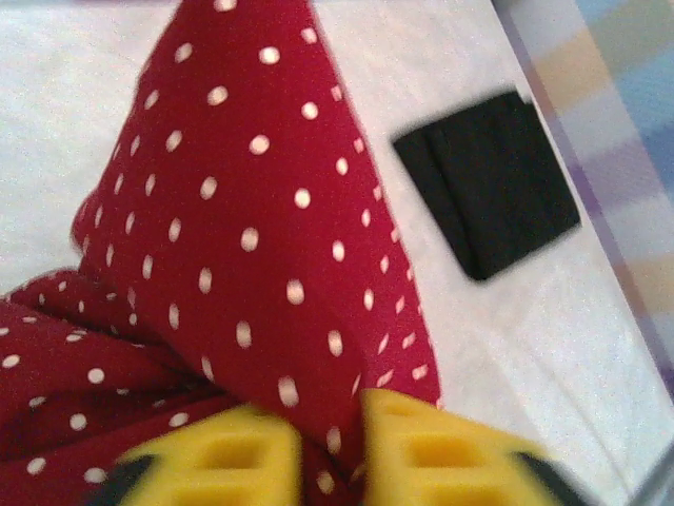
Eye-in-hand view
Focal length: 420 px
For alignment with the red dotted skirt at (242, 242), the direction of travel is left.
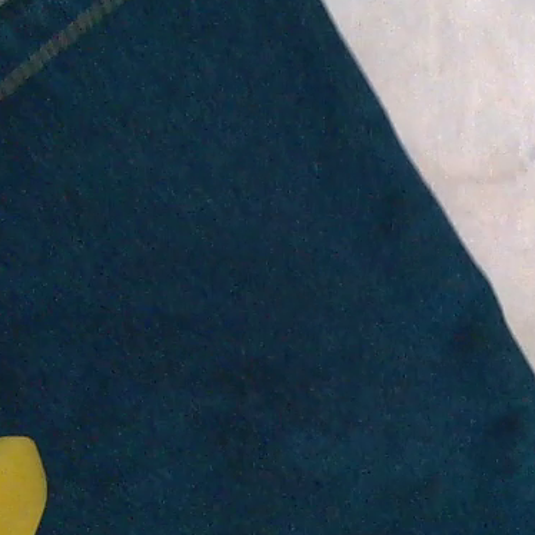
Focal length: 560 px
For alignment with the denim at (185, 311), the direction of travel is left.
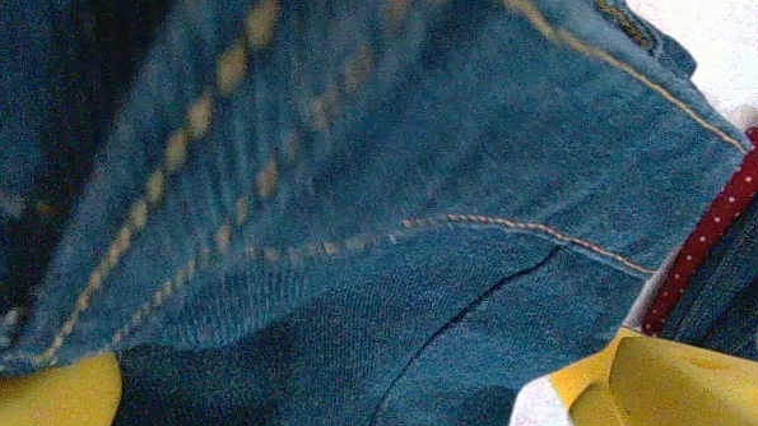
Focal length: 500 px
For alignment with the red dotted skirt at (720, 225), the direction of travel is right.
